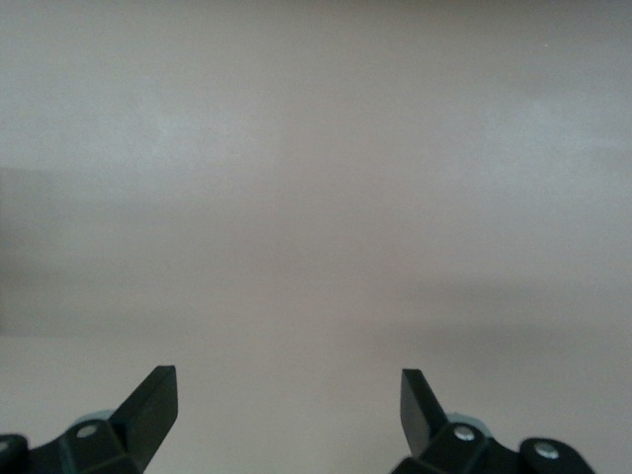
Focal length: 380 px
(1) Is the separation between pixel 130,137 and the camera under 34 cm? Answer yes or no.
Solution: no
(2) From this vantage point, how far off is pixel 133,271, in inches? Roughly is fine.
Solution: 22 in
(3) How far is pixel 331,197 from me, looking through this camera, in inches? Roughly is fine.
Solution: 22 in
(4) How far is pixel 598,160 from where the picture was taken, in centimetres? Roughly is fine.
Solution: 54 cm
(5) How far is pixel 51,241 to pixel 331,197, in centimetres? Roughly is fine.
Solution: 42 cm
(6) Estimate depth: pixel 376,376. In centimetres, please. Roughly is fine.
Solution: 58 cm
